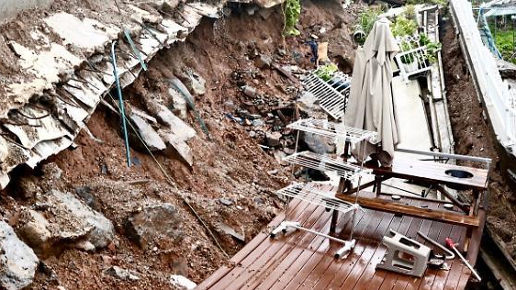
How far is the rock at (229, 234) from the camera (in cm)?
836.7
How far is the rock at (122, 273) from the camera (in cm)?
655.1
